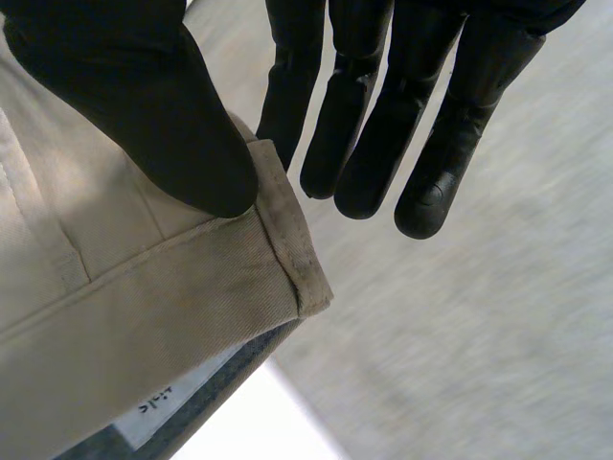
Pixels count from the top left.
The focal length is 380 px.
Prompt: Please tell me the depth of the spot at [559, 329] as seen from the camera. [inches] Tell me briefly.
Response: The spot at [559, 329] appears at a camera distance of 24.4in.

Prompt: What is the distance between the spot at [583, 434] and the spot at [488, 425], measured point to point in inches? Use a full sentence.
Response: Measured point to point, the spot at [583, 434] and the spot at [488, 425] are 5.4in apart.

Prompt: Say the depth of the spot at [488, 425]. [inches] Use a full sentence.
Response: The range from the camera to the spot at [488, 425] is 25.4in.

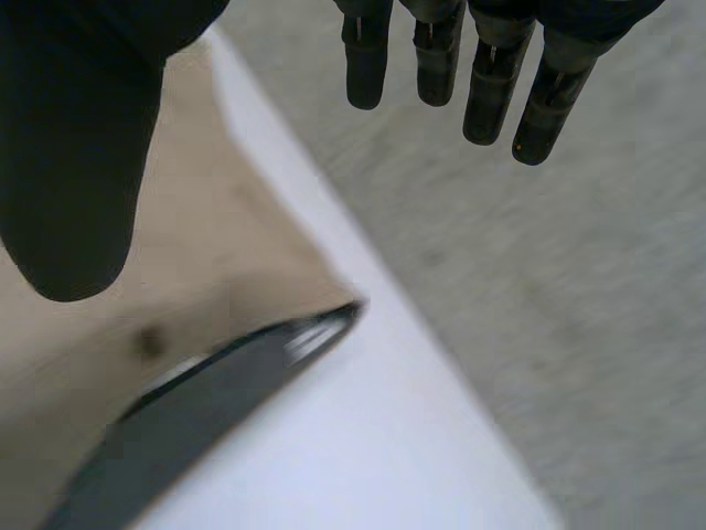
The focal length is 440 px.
Prompt: Please tell me the depth of the spot at [639, 34] as seen from the camera. [inches] Tell me briefly.
Response: The spot at [639, 34] appears at a camera distance of 20.1in.

Prompt: What is the distance between the spot at [198, 163] and the spot at [681, 180], measured point to point in inches? Use a full sentence.
Response: Measured point to point, the spot at [198, 163] and the spot at [681, 180] are 21.4in apart.

Prompt: Say the depth of the spot at [596, 190]. [inches] Use a full sentence.
Response: The range from the camera to the spot at [596, 190] is 21.3in.

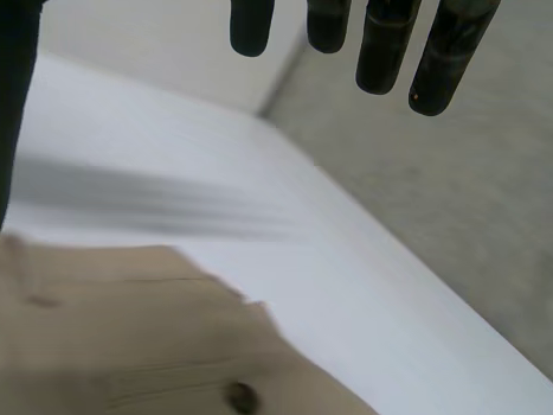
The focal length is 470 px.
Prompt: Please tell me the depth of the shorts located at [96, 401] as seen from the camera. [inches] Use a full sentence.
Response: The shorts located at [96, 401] appear at a camera distance of 9.3in.

Prompt: What is the distance between the shorts located at [96, 401] and the dark button located at [239, 398], measured point to point in inches? Use a full sentence.
Response: Measured point to point, the shorts located at [96, 401] and the dark button located at [239, 398] are 3.7in apart.

Prompt: Say the depth of the spot at [448, 364]. [inches] Use a full sentence.
Response: The range from the camera to the spot at [448, 364] is 19.4in.

